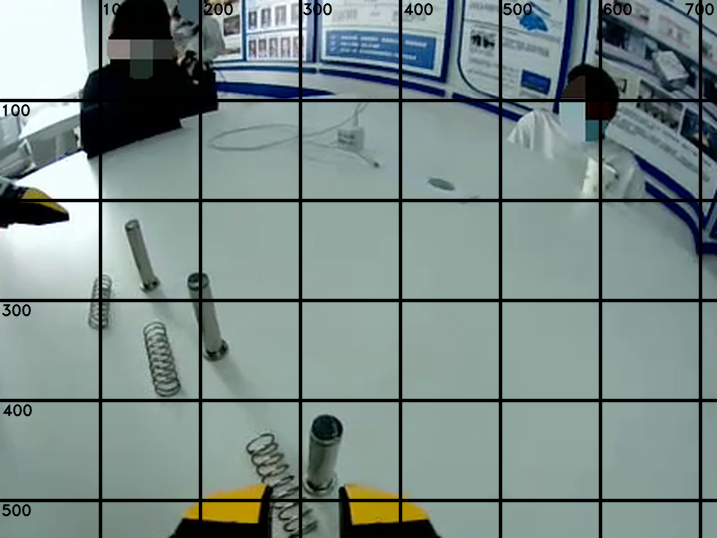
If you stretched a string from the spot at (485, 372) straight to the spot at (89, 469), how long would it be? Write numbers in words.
Two hundred forty-three millimetres.
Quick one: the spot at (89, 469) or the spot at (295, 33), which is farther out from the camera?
The spot at (295, 33).
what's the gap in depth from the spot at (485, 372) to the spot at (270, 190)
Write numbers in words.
One hundred eighty-four millimetres.
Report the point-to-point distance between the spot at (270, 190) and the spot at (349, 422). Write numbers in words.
Two hundred ninety-nine millimetres.
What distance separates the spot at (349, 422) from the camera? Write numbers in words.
One hundred seventy millimetres.
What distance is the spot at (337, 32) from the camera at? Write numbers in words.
Two thousand three hundred forty-four millimetres.
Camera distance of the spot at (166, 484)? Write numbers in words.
One hundred twenty-three millimetres.
